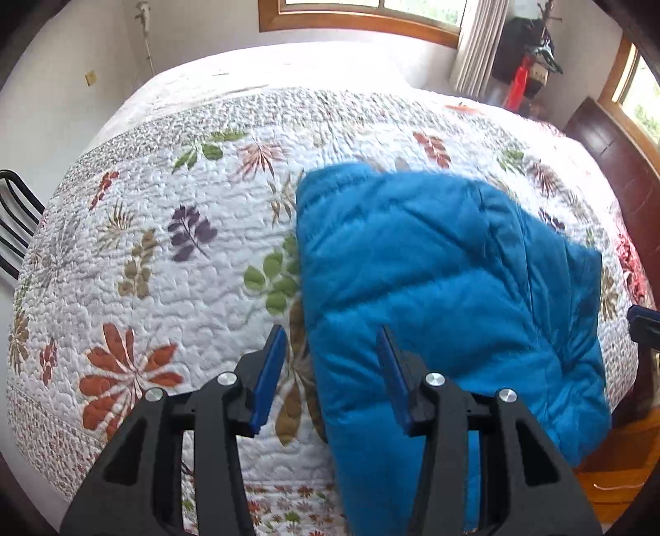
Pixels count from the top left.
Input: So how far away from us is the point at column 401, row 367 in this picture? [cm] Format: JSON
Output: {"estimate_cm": 8.3}
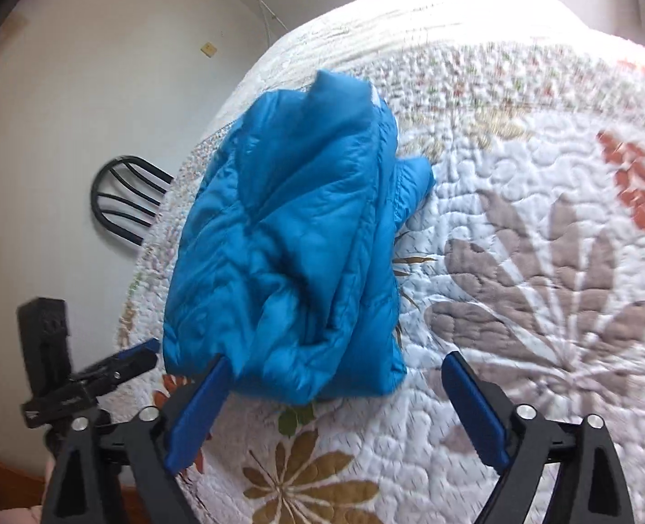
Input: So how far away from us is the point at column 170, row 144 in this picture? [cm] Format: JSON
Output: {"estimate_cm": 112.1}
